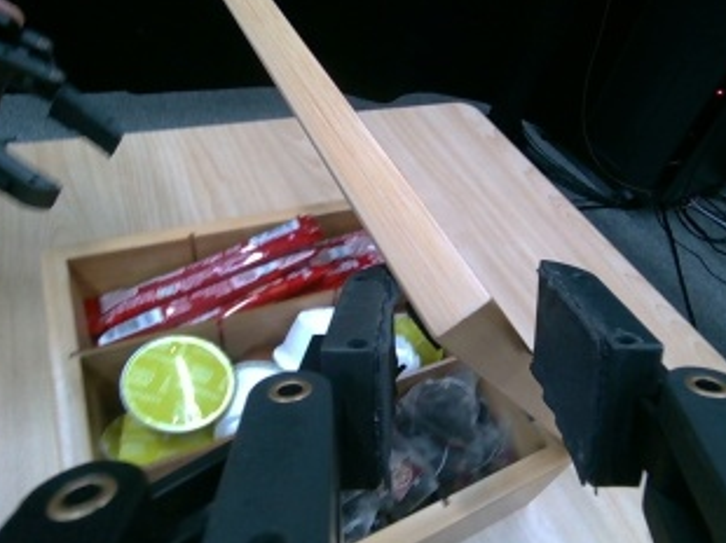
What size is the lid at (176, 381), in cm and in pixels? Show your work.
Real size ≈ 5.0 cm
Edge pixels: (176, 335), (176, 431)
Size in pixels = 431 - 335 = 96 px
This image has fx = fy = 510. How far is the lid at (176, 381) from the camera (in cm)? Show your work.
Depth = focal length · real size / size in pixels = 510 · 5.0 / 96 = 26.6 cm
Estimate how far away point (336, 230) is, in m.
0.375
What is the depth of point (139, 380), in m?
0.249
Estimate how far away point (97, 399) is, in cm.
25.7
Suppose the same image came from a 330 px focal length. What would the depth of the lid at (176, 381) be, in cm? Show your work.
Depth = focal length · real size / size in pixels = 330 · 5.0 / 96 = 17.2 cm
